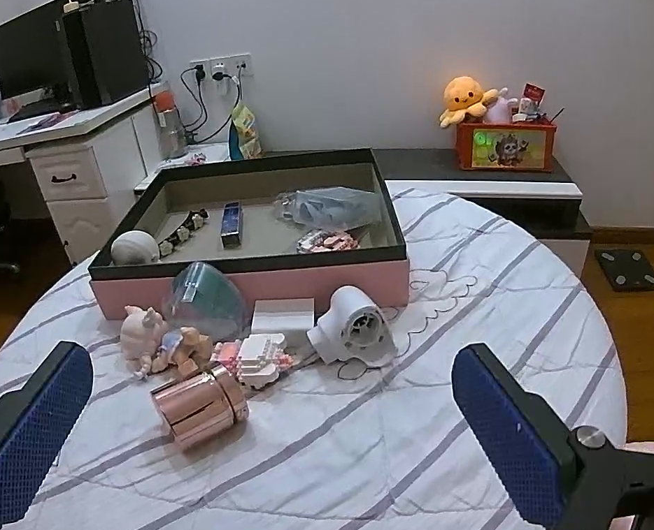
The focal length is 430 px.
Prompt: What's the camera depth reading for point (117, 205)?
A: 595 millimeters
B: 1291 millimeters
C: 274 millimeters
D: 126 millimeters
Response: B: 1291 millimeters

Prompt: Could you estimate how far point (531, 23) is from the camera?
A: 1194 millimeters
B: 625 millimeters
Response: A: 1194 millimeters

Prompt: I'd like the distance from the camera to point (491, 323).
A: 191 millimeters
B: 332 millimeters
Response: B: 332 millimeters

